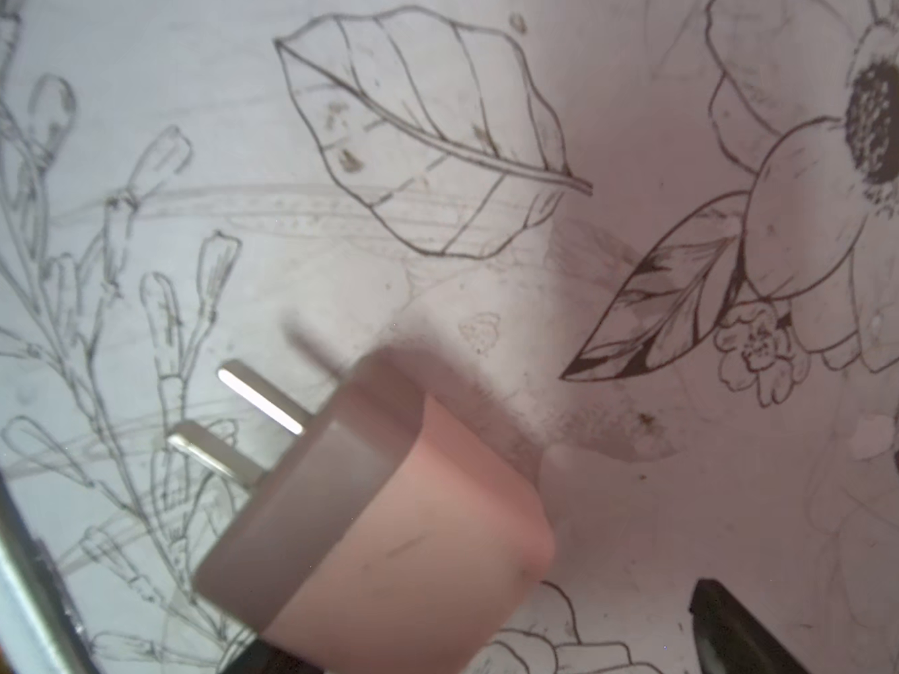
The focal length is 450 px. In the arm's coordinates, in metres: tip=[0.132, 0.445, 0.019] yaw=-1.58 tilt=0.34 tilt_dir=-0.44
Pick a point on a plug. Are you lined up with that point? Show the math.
Plug: at (381, 555)
Where the gripper would land: (510, 582)
Error right in the picture: about -0.023 m
Error up in the picture: about 0.026 m
Picture right, in the arm's axes = (cos(yaw), sin(yaw)) = (cos(-1.58), sin(-1.58)) = (-0.009, -1.000)
Picture up, in the arm's axes = (-sin(yaw), cos(yaw)) = (1.000, -0.009)
Move = error right * picture right + error up * picture up = -0.023 * (-0.009, -1.000) + 0.026 * (1.000, -0.009) = (0.026, 0.023) m
Goal = tip + move = (0.132, 0.445) + (0.026, 0.023) = (0.158, 0.468) m
Distance to move = sqrt(0.026^2 + 0.023^2) = 0.035 m
Lined up (within 0.02 m)? 0.035 >= 0.02, so no
